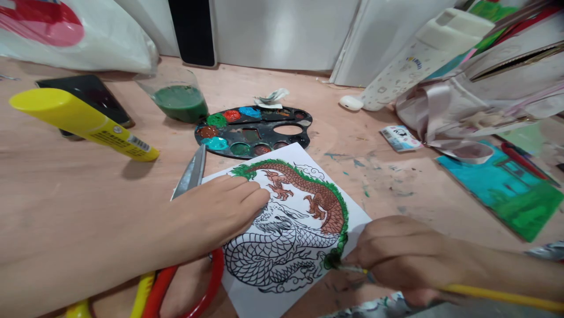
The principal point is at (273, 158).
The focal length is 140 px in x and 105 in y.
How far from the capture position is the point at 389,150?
0.934 ft

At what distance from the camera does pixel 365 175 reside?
241 millimetres

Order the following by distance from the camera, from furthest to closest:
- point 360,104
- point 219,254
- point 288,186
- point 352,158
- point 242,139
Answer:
point 360,104
point 352,158
point 242,139
point 288,186
point 219,254

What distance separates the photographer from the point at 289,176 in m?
0.212

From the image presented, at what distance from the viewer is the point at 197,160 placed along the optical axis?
19.1cm

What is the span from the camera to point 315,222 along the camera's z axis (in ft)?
0.605

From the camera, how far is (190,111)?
21.7 centimetres

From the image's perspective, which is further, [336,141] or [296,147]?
[336,141]

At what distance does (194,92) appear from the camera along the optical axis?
186 millimetres

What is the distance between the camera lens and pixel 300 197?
7.80 inches

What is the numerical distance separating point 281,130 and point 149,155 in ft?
0.673

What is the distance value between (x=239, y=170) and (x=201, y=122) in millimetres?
129

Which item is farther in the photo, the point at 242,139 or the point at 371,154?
the point at 371,154

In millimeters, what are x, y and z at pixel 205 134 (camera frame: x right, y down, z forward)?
(-107, -51, 220)

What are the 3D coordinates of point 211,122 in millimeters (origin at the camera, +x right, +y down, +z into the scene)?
(-103, -80, 235)

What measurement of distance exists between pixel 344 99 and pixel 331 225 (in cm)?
34.6

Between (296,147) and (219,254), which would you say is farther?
(296,147)

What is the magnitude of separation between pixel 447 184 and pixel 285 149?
330mm

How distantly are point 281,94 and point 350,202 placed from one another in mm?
274

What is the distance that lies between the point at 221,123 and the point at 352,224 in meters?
0.283

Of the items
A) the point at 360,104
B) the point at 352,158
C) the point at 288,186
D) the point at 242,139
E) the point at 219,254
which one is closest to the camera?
the point at 219,254

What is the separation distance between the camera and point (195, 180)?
17.8cm

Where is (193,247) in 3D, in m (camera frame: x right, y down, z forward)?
(-0.066, 0.097, 0.115)
